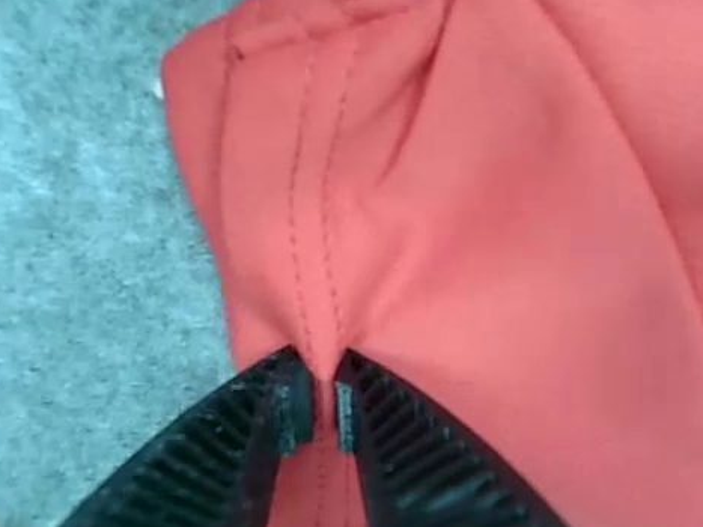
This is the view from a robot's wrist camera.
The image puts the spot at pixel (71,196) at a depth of 4.7 in.
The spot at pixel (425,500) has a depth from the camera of 3.5 in.
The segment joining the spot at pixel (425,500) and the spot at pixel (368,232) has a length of 1.9 in.
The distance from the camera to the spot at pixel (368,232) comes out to 4.7 in.
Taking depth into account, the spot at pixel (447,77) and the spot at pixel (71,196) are 2.7 in apart.
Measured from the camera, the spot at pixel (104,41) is 4.3 in away.
